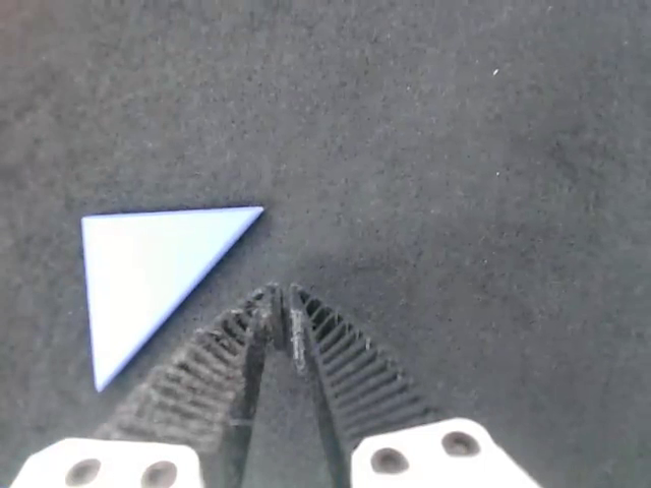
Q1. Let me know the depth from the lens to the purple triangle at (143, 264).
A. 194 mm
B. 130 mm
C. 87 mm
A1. B. 130 mm

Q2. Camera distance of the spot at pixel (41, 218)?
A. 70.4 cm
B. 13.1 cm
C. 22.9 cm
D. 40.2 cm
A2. B. 13.1 cm

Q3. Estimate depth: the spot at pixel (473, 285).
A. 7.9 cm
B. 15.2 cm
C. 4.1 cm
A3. B. 15.2 cm

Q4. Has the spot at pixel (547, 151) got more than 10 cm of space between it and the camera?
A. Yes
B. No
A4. A. Yes

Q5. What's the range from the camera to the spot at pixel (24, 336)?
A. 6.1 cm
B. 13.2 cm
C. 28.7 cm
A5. B. 13.2 cm

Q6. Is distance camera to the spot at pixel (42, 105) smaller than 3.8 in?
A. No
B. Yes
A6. A. No

